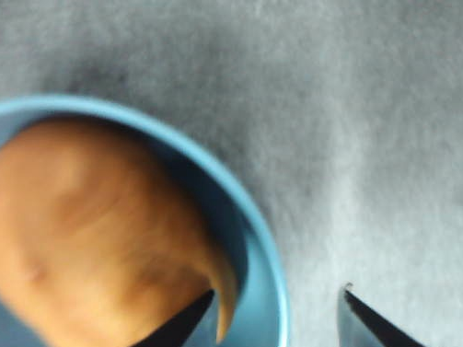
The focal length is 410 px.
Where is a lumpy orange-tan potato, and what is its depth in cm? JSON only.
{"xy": [98, 248], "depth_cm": 11.2}
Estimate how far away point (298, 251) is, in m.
0.176
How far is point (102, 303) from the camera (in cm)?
11.4
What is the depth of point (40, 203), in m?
0.112
